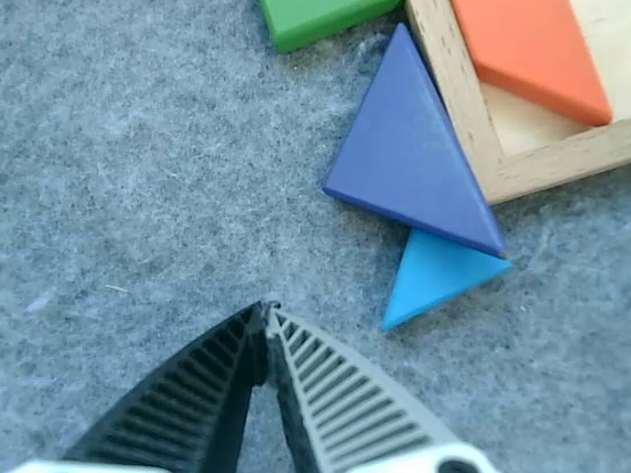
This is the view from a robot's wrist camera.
Relative to the camera, the light blue triangle at x=434, y=278 sits at a depth of 5 in.
Of pixel x=153, y=382 and the dark blue triangle at x=417, y=155, the one nearer the lens is pixel x=153, y=382.
The direct distance between the dark blue triangle at x=417, y=155 and the light blue triangle at x=434, y=278 works out to 1 in.
Looking through the camera, pixel x=622, y=102 is about 5 in away.
Between pixel x=346, y=418 and pixel x=114, y=161, the one lying at greater depth is pixel x=114, y=161.
The camera is separated from pixel x=389, y=31 by 5 in.
The range from the camera to pixel x=339, y=356 is 4 in.
The distance between the camera and pixel x=426, y=446 comes out to 3 in.
